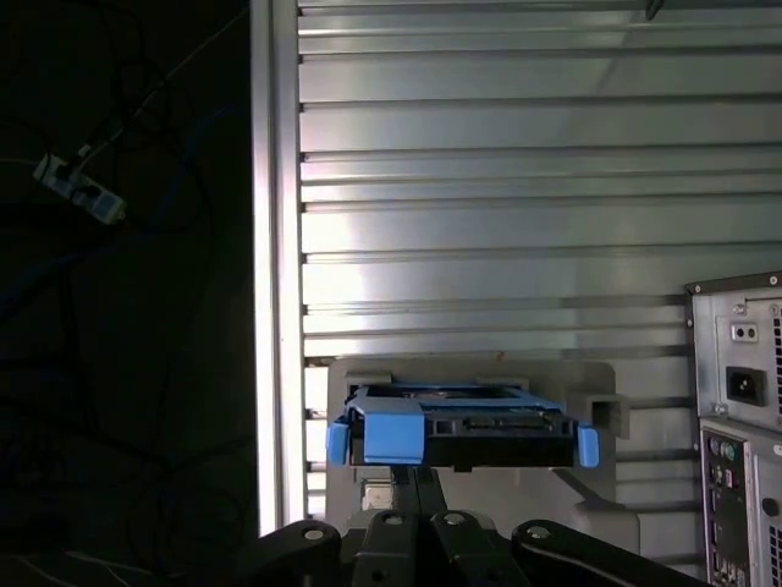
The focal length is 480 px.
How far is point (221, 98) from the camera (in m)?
1.224
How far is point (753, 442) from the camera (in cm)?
30.5
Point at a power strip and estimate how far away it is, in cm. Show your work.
Location: (77, 188)
Opposite edges: (39, 163), (122, 217)
Apparent size = sqrt((122 - 39)**2 + (217 - 163)**2) = 99 px
True size ~ 24.2 cm
Distance = focal length * true size / apparent size = 480 * 24.2 / 99 = 117.3 cm
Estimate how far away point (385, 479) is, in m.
0.347
